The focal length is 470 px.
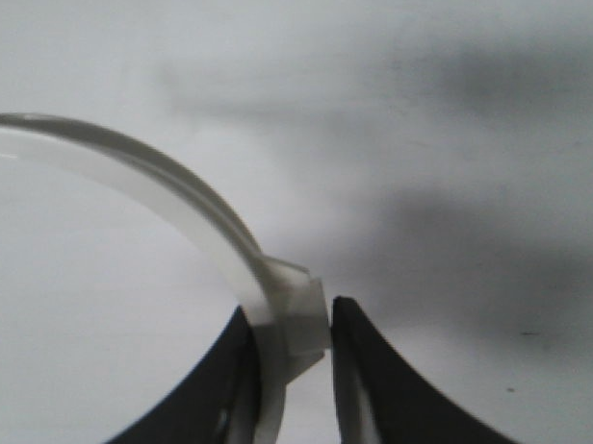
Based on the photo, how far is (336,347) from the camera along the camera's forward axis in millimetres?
91

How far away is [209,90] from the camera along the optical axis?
0.197 m

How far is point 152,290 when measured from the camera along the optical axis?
8.60 inches

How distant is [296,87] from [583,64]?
0.364ft

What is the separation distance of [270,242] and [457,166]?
8.5cm

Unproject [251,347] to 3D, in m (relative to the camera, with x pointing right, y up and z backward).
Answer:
(-0.009, -0.025, -0.094)

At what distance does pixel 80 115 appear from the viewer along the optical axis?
20.3cm

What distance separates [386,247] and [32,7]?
0.588 feet

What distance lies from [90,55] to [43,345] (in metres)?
0.137

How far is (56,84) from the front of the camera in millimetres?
201

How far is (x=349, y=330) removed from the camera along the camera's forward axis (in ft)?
0.306

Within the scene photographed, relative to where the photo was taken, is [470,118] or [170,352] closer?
[470,118]

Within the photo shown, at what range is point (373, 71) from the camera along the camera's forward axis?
0.626ft

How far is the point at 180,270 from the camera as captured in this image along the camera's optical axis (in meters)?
0.215

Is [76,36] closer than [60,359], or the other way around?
[76,36]

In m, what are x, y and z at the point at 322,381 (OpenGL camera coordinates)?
(0.004, -0.027, -0.081)

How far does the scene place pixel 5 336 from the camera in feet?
0.755

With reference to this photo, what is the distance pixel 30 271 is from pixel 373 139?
0.167 metres

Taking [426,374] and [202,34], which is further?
[426,374]

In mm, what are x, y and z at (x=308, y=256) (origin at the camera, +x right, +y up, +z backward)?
(5, -15, -210)
